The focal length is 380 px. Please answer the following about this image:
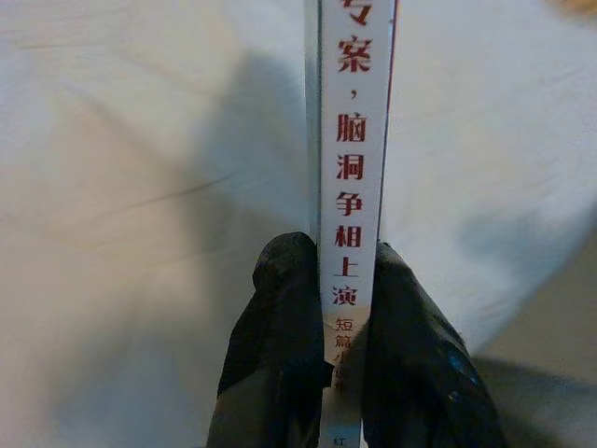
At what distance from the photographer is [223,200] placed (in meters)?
0.206

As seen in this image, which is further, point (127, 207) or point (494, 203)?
point (494, 203)

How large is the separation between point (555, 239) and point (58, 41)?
0.378m

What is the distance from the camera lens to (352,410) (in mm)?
76

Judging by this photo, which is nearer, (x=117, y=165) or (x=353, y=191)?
(x=353, y=191)

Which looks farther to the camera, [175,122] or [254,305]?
[175,122]

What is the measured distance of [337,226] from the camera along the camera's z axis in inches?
2.60

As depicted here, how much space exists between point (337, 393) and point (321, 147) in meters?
0.048

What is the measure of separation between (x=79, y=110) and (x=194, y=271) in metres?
0.104

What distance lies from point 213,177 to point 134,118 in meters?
0.053

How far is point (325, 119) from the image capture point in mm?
63

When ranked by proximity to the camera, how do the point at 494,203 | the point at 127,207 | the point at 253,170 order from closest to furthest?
the point at 127,207 → the point at 253,170 → the point at 494,203

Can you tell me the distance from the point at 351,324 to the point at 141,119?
0.604ft

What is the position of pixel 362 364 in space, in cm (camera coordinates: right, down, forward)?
(1.2, 2.7, 7.3)

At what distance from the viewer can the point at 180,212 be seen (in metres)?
0.195

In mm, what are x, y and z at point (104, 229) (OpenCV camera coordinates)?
(-94, 2, 181)

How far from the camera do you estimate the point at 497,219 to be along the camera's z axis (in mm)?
283

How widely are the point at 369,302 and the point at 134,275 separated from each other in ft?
0.466

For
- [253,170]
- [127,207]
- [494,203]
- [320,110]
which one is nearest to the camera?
[320,110]

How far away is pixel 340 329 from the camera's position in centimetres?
7.1

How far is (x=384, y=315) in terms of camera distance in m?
0.066

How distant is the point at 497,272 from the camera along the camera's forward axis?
280mm

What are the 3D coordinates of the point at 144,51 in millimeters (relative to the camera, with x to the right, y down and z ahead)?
(-92, -103, 222)
